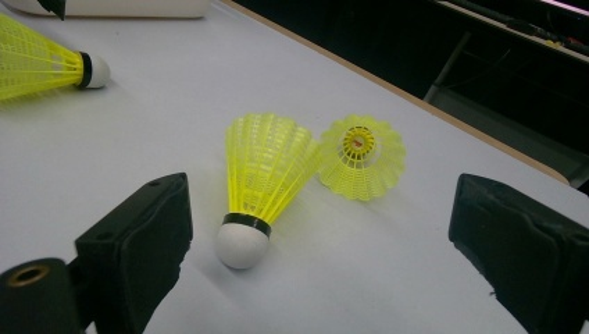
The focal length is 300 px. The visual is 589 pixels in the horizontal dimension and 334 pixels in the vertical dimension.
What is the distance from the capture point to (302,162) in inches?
7.05

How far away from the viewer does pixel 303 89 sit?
362 mm

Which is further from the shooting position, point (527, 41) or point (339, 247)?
point (527, 41)

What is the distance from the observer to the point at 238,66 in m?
0.363

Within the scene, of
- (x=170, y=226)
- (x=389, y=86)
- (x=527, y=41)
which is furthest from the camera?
(x=527, y=41)

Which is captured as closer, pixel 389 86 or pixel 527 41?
pixel 389 86

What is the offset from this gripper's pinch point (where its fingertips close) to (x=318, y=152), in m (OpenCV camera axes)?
(0.007, -0.016, 0.077)

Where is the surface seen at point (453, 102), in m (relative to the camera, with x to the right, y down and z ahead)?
(0.826, -0.333, 1.555)

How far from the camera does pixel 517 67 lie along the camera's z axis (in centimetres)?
140.3

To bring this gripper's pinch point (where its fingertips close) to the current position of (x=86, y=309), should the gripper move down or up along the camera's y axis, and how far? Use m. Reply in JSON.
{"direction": "down", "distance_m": 0.021}

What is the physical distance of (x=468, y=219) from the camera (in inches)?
3.32

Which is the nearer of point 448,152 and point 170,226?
point 170,226

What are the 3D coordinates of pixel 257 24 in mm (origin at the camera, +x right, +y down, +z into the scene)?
(-62, -244, 516)

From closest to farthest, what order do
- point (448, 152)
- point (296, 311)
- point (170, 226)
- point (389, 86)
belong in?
1. point (170, 226)
2. point (296, 311)
3. point (448, 152)
4. point (389, 86)

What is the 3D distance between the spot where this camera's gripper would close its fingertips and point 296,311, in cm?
8.0

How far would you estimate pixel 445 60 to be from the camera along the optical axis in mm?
1482

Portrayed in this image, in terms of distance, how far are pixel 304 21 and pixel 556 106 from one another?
1235mm

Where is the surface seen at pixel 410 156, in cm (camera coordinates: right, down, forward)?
(12.0, -1.1, 31.0)

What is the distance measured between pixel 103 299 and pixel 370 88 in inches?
16.61

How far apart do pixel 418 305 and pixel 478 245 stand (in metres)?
0.116

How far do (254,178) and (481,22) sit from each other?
110.4cm

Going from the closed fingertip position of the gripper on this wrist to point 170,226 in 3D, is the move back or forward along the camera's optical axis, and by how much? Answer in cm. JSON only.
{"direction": "back", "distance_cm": 3.5}

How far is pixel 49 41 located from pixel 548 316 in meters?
0.299

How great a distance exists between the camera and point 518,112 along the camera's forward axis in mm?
1458

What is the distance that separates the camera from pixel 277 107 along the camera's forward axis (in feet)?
1.020

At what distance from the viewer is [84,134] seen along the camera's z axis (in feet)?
0.676

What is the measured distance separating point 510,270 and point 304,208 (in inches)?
5.87
